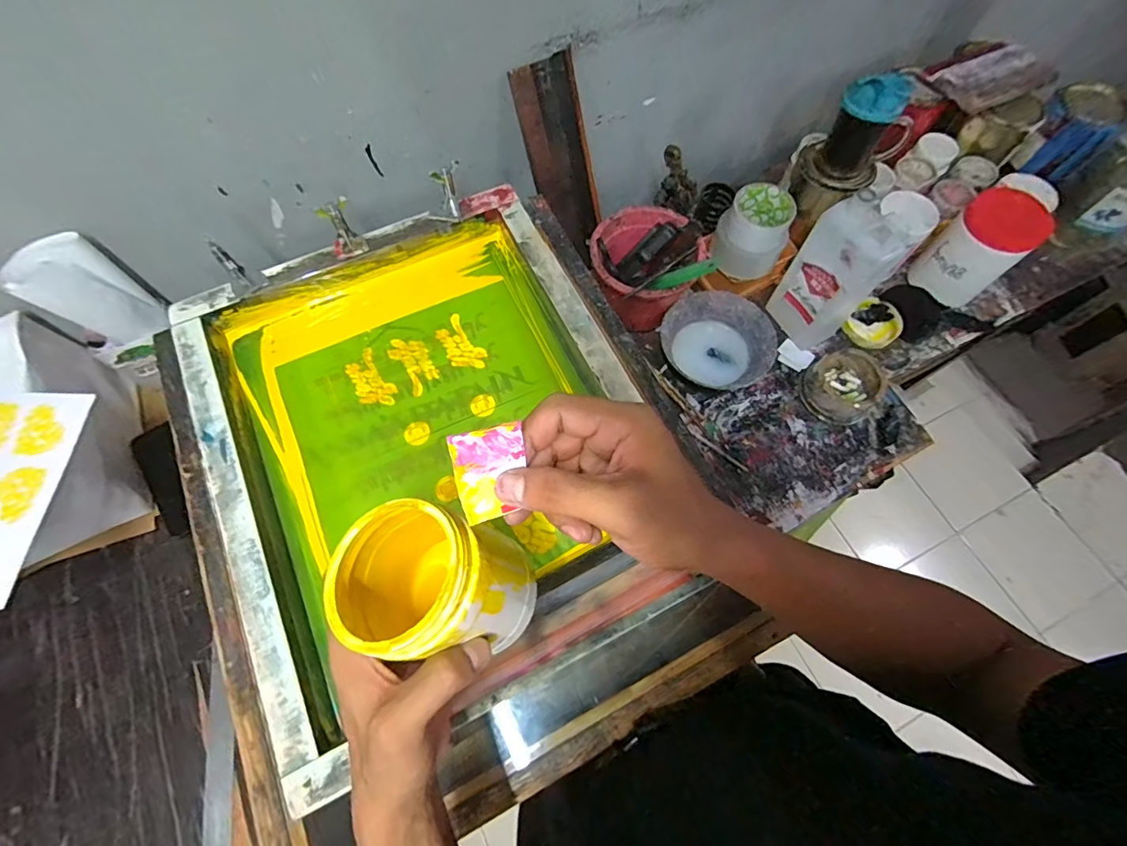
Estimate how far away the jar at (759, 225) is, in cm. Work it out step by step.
Endpoints: (779, 186), (728, 277)
Physical span ~ 15.2 cm
Span in the image = sqrt((779 - 728)**2 + (277 - 186)**2) = 104 px
Focal length ~ 480 px
Depth = focal length * physical span / span in the image = 480 * 15.2 / 104 = 70.2 cm
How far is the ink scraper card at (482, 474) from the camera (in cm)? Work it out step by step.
Endpoints: (481, 429), (500, 517)
Physical span ~ 4.5 cm
Span in the image = sqrt((500 - 481)**2 + (517 - 429)**2) = 90 px
Depth = focal length * physical span / span in the image = 480 * 4.5 / 90 = 24.0 cm
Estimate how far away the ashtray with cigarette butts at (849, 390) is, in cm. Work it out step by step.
Endpoints: (811, 412), (876, 358)
Physical span ~ 11.8 cm
Span in the image = sqrt((876 - 811)**2 + (412 - 358)**2) = 85 px
Depth = focal length * physical span / span in the image = 480 * 11.8 / 85 = 66.6 cm
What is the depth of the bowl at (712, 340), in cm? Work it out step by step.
Endpoints: (660, 342), (779, 342)
Physical span ~ 17.3 cm
Span in the image = 779 - 660 = 119 px
Depth = focal length * physical span / span in the image = 480 * 17.3 / 119 = 69.8 cm
